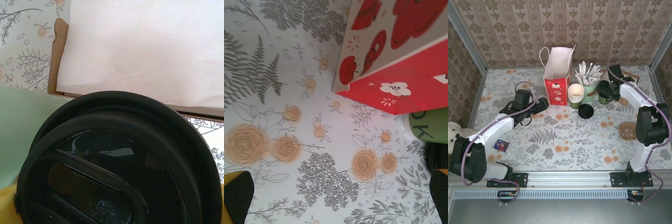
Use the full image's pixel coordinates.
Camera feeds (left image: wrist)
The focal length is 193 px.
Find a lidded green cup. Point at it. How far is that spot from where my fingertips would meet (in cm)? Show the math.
Where the fingertips would meet: pixel (115, 191), depth ≈ 9.3 cm
Lidded green cup: pixel (116, 168), depth ≈ 7.1 cm
Ahead = object depth - fingertip depth = 7.1 - 9.3 = -2.2 cm
Right of the fingertips ≈ 0.0 cm
Down from the fingertips ≈ -1.7 cm
Total distance = √(ahead² + right² + down²) = √((-2.2)² + 0.0² + (-1.7)²) = 2.8 cm
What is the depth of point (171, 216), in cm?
6.7
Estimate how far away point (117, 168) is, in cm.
7.1
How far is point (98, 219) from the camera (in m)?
0.075
